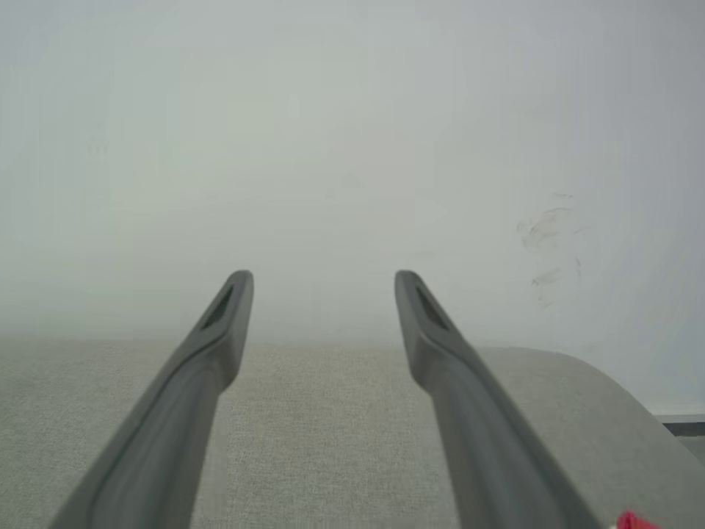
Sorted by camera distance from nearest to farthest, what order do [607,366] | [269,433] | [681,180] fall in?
[269,433] < [681,180] < [607,366]

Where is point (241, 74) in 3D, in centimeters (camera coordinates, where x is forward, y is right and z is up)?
(51.7, -16.5, 28.2)

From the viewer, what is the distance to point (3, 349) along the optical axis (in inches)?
17.86

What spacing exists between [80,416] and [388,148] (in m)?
0.519

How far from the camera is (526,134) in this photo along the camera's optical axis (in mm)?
559

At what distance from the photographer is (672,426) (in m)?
0.741

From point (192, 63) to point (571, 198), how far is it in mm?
622

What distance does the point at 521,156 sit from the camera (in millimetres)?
571

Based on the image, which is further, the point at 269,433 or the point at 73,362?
the point at 73,362

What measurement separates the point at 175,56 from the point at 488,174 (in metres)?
0.509

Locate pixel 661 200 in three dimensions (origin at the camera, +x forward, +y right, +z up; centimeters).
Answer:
(59.9, 48.9, 10.2)

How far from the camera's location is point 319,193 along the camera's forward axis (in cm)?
58.3

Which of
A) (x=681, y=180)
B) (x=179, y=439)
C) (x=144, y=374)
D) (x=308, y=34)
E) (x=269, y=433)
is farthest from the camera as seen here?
(x=681, y=180)

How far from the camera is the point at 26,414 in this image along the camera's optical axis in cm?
33.1

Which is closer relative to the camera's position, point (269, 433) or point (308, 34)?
point (269, 433)

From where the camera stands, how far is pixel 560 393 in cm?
41.2

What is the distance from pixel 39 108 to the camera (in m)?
0.523

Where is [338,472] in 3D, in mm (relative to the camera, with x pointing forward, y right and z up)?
(297, -12, -172)

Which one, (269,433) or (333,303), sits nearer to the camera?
(269,433)

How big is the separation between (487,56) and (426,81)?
0.089 m

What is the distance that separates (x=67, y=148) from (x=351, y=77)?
18.77 inches

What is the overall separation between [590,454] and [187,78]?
67.0cm

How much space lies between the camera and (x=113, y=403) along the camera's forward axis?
1.160ft
